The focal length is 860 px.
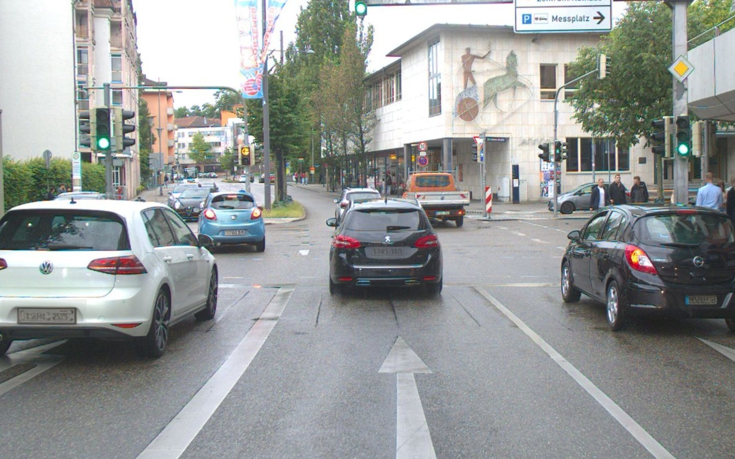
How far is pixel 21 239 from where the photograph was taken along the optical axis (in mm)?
7825

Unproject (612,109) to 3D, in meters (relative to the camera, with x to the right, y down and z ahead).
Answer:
(10.50, -4.88, 36.04)

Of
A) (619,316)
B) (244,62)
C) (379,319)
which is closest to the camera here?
(619,316)

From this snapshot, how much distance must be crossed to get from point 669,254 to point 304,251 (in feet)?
46.5

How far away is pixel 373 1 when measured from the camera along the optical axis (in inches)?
729

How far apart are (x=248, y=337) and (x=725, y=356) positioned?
502 cm

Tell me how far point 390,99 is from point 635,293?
6261 cm

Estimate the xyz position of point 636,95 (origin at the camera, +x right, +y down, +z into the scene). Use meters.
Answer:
(11.73, -5.57, 36.57)

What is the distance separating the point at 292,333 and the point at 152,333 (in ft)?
7.01

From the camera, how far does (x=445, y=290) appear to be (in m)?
13.1

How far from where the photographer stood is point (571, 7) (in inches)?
702

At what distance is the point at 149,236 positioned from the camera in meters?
8.52

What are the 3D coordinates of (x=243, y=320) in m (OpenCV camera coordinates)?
(-1.54, 1.08, 10.89)

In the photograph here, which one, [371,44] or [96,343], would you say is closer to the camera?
[96,343]

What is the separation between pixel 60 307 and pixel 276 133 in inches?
1417

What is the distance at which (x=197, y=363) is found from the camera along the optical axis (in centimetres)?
818

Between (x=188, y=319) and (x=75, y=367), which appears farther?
(x=188, y=319)

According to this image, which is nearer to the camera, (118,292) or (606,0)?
(118,292)

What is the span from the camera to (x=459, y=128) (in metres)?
50.0

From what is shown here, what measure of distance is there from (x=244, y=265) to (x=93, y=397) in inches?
437

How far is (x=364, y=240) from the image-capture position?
12493 millimetres

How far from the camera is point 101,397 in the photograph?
7.74m

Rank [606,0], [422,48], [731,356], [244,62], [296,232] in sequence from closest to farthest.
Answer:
[731,356]
[606,0]
[296,232]
[244,62]
[422,48]
